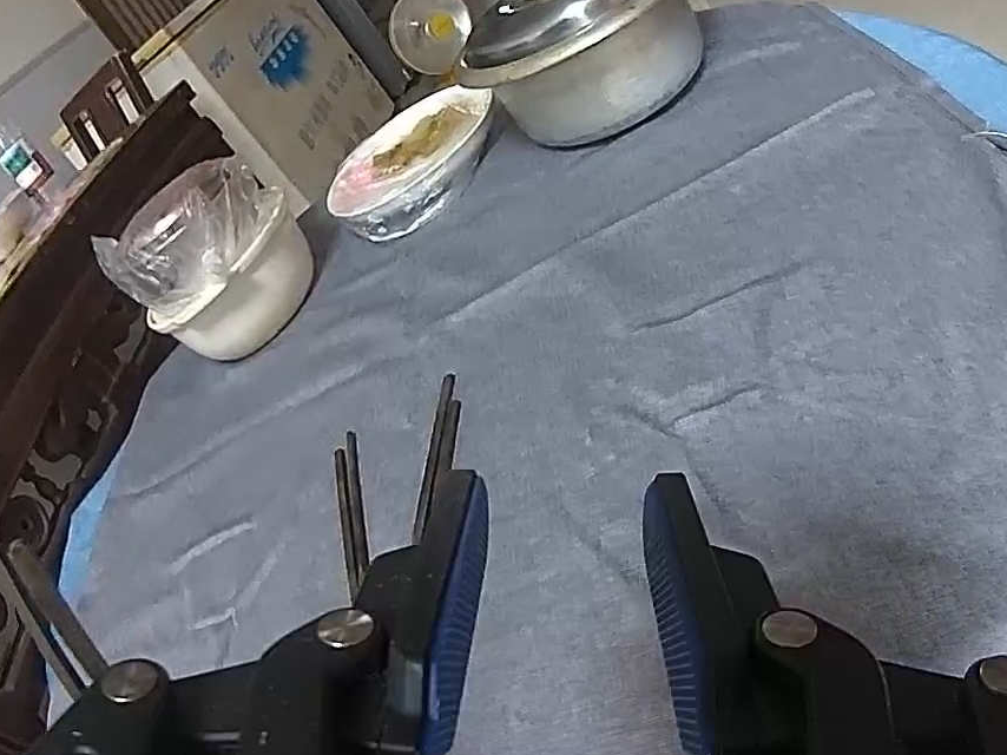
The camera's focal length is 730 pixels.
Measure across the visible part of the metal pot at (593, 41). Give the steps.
Real span: about 18.9 cm
Edges: (462, 65), (698, 22)
Span in pixels = sqrt((698 - 462)^2 + (65 - 22)^2) = 240 px
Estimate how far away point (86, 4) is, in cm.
210.4
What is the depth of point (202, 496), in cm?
51.1
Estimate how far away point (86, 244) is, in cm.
72.2
